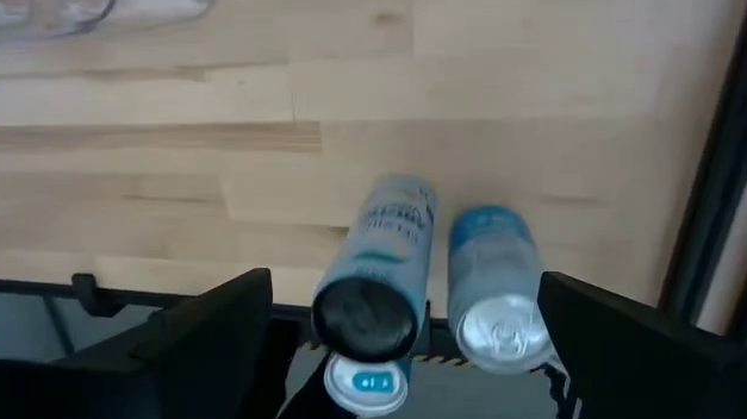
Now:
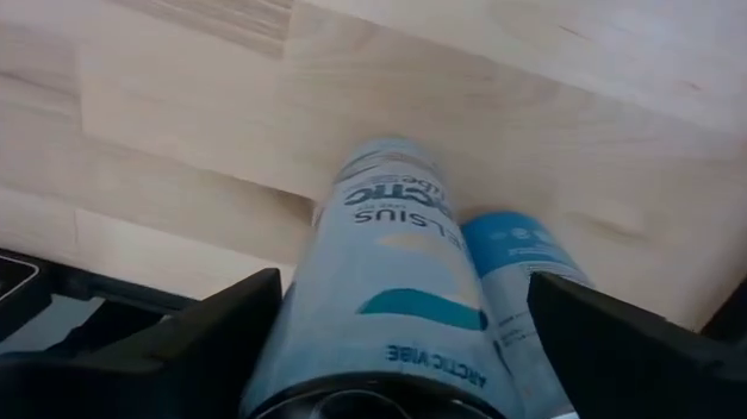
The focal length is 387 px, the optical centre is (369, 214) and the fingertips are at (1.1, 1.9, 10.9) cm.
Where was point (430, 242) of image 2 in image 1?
[389, 237]
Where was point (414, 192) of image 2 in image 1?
[392, 210]
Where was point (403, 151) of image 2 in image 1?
[398, 187]
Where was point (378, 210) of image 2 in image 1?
[369, 222]
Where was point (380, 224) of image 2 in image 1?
[369, 229]
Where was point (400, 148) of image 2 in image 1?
[396, 184]
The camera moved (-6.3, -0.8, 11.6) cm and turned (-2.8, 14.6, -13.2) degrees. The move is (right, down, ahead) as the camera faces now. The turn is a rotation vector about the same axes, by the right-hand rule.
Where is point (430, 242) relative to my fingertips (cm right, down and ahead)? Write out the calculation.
Same point in image 1: (389, 237)
Lens distortion: small
With the camera's turn undone = (389, 237) rotated by (2.8, -14.6, 13.2) degrees = (286, 211)
Disparity in x = 286 - 430 = -144 px
Pixels from centre = 286 - 369 = -83 px
Depth = (focal length * move right - pixels from centre * move ahead) / disparity = (387 * (-6.3) - (-83) * 11.6) / (-144) = (-2438.1 - (-962.8)) / (-144) = -1475.3 / (-144) = 10.2 cm
Right of the camera = (x - centre x) * depth / focal length = (430 - 369) * 10.2 / 387 = 1.6 cm
Down from the camera = (y - centre y) * depth / focal length = (242 - 214) * 10.2 / 387 = 0.7 cm
From the fingertips = (right, down, depth) - fingertips = (1.6, 0.7, 10.2) - (1.1, 1.9, 10.9) = (0.5, -1.2, -0.7) cm
Is that point where the fingertips would close? maybe
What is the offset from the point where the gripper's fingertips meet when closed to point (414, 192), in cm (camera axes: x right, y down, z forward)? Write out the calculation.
Same point in image 1: (392, 210)
Lens distortion: small
With the camera's turn undone = (392, 210) rotated by (2.8, -14.6, 13.2) degrees = (296, 185)
Disparity in x = 296 - 414 = -118 px
Pixels from centre = 296 - 369 = -73 px
Depth = (focal length * move right - pixels from centre * move ahead) / disparity = (387 * (-6.3) - (-73) * 11.6) / (-118) = (-2438.1 - (-846.8)) / (-118) = -1591.3 / (-118) = 13.5 cm
Right of the camera = (x - centre x) * depth / focal length = (414 - 369) * 13.5 / 387 = 1.6 cm
Down from the camera = (y - centre y) * depth / focal length = (192 - 214) * 13.5 / 387 = -0.8 cm
From the fingertips = (right, down, depth) - fingertips = (1.6, -0.8, 13.5) - (1.1, 1.9, 10.9) = (0.5, -2.7, 2.6) cm
Is that point where the fingertips would close? no
